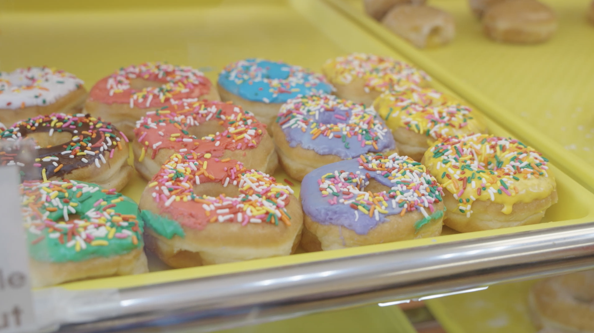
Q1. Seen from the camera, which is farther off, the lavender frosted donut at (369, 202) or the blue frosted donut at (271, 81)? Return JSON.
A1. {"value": "blue frosted donut"}

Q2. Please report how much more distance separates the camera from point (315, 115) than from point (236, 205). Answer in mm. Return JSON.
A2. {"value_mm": 113}

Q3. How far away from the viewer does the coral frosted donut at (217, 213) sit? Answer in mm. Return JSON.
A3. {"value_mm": 443}

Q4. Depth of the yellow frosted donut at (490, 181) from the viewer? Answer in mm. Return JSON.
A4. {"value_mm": 501}

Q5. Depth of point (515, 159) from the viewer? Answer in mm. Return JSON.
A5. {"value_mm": 529}

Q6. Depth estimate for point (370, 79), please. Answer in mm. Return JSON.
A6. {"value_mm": 648}

